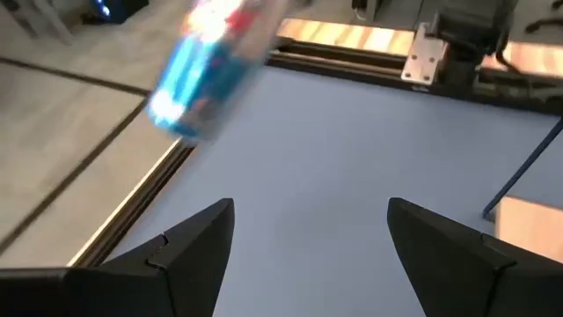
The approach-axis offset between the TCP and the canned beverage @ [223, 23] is 8.8 cm.
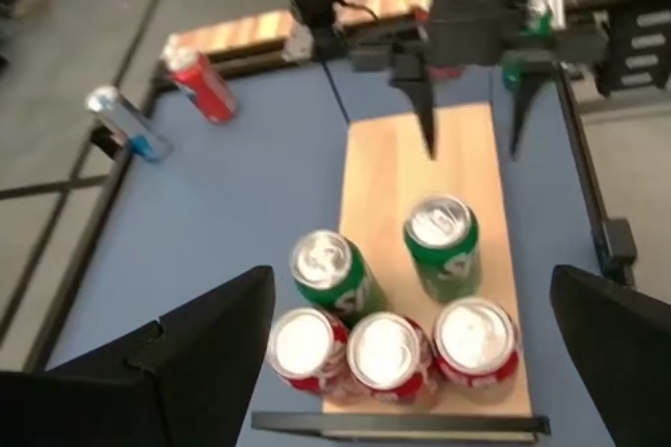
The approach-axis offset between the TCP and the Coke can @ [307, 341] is 18.3 cm.
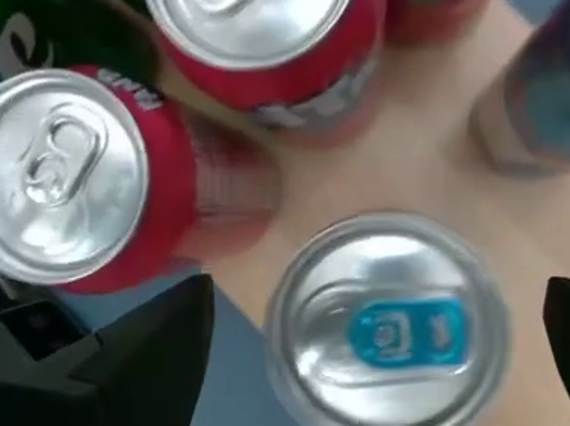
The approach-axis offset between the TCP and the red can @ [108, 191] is 2.2 cm.
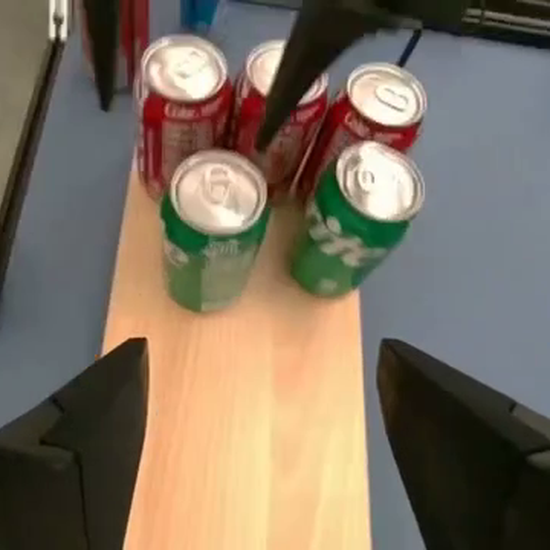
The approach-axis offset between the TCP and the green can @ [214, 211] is 17.4 cm.
